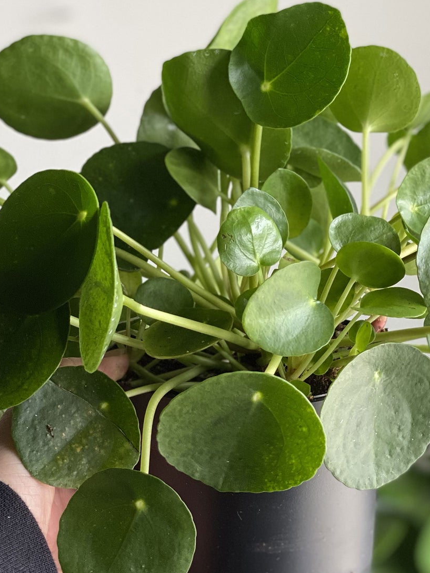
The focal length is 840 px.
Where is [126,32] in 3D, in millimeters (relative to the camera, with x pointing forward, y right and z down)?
(1188, -123, -352)

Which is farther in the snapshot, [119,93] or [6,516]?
[119,93]

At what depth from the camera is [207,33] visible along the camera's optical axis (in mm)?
1188

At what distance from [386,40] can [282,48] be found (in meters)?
0.74

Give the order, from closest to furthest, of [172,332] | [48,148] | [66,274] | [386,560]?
[66,274] → [172,332] → [48,148] → [386,560]

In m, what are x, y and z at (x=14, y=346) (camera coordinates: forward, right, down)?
(0.46, -0.11, 0.03)

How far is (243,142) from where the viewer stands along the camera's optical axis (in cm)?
55

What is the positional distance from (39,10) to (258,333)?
911mm

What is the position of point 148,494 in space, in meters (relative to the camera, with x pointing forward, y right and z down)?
(0.46, -0.04, 0.11)

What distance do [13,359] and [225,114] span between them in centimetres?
20

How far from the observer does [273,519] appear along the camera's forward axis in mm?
533

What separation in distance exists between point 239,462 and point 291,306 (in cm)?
9

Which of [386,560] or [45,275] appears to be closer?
[45,275]

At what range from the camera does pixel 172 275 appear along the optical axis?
578 millimetres

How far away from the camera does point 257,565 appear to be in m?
0.55

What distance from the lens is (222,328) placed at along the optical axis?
0.54m

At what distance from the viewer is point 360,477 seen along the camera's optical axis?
0.45 m

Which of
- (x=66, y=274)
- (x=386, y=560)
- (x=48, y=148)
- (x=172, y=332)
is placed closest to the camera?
(x=66, y=274)

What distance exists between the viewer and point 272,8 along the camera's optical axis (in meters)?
0.60

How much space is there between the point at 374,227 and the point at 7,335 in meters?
0.21

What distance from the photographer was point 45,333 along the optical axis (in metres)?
0.45

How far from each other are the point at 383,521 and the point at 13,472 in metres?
0.79

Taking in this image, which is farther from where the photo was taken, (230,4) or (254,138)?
(230,4)
